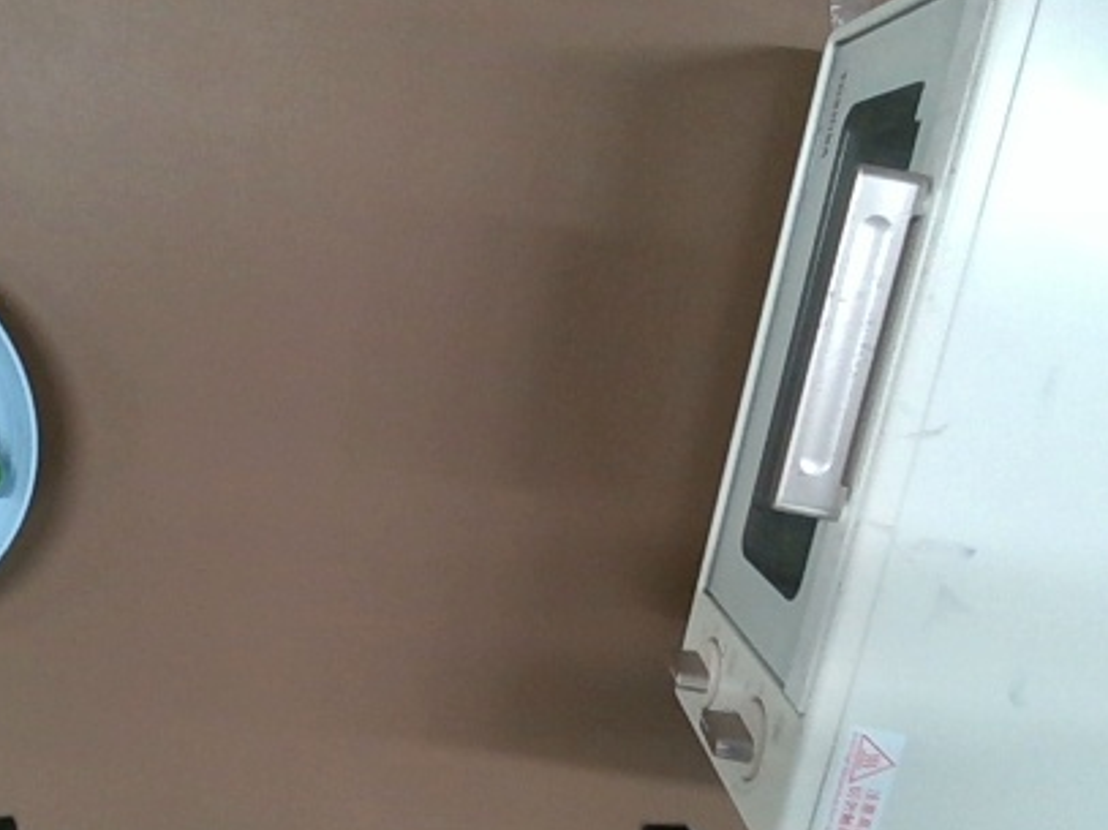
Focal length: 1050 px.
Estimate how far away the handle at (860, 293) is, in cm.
39.4
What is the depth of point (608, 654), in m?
0.626
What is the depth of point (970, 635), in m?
0.401
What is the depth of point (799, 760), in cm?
41.3
